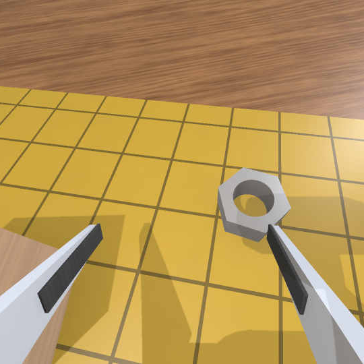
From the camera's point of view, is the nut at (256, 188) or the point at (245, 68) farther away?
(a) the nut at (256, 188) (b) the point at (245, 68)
b
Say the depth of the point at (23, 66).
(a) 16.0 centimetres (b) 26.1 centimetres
b
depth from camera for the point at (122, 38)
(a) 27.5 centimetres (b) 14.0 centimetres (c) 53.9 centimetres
a
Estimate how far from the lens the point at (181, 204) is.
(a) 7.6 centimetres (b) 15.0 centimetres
b
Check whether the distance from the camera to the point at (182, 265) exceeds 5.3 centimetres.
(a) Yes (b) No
a
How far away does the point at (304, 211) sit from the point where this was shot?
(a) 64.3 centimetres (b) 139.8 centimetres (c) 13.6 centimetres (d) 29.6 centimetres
c
